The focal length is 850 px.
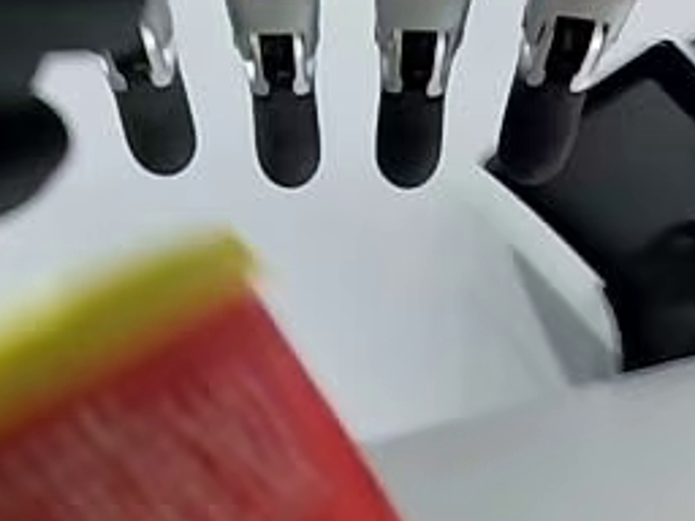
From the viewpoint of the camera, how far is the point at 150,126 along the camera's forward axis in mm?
155

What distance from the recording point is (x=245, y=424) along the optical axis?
0.384 ft

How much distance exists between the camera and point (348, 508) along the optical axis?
11.8 cm

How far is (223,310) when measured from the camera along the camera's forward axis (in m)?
0.120

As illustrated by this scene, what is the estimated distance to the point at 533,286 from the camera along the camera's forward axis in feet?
3.851

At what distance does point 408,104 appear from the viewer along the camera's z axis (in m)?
0.167
